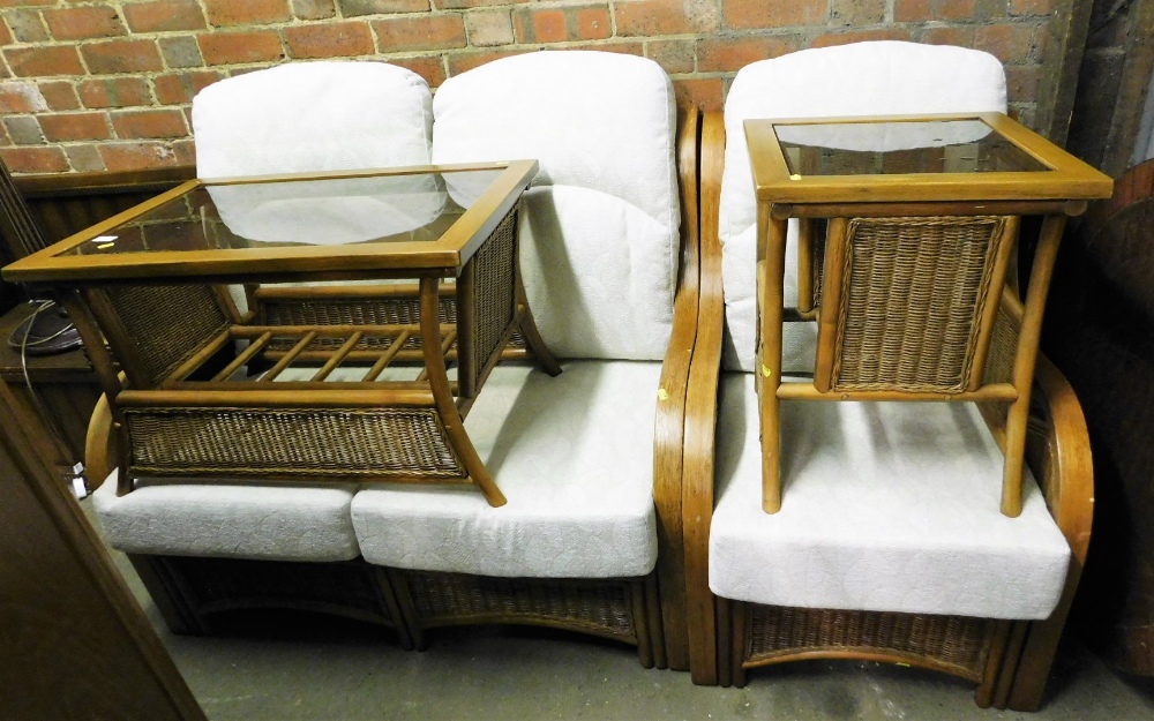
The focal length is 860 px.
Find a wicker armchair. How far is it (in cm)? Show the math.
Location: (869, 515)
Edges: (694, 367), (1049, 662)
Size in the image = sqrt((1049 - 694)**2 + (662 - 367)**2) = 462 px
Physical size ~ 72.7 cm
Distance = focal length * physical size / size in the image = 860 * 72.7 / 462 = 135.3 cm
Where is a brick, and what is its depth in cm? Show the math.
Location: (741, 52)
Edges: (697, 59), (800, 43)
Size in the image = sqrt((800 - 697)**2 + (59 - 43)**2) = 104 px
Physical size ~ 21.0 cm
Distance = focal length * physical size / size in the image = 860 * 21.0 / 104 = 173.7 cm
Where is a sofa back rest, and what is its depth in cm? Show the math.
Location: (815, 98)
Edges: (725, 361), (909, 43)
Size in the image = sqrt((909 - 725)**2 + (361 - 43)**2) = 367 px
Physical size ~ 65.6 cm
Distance = focal length * physical size / size in the image = 860 * 65.6 / 367 = 153.7 cm
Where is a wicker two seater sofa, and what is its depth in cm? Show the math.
Location: (522, 412)
Edges: (374, 620), (605, 57)
Size in the image = sqrt((605 - 374)**2 + (620 - 57)**2) = 609 px
Physical size ~ 113.7 cm
Distance = focal length * physical size / size in the image = 860 * 113.7 / 609 = 160.6 cm
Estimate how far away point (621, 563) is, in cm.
136.2
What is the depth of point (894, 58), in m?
1.51
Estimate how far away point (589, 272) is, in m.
1.67
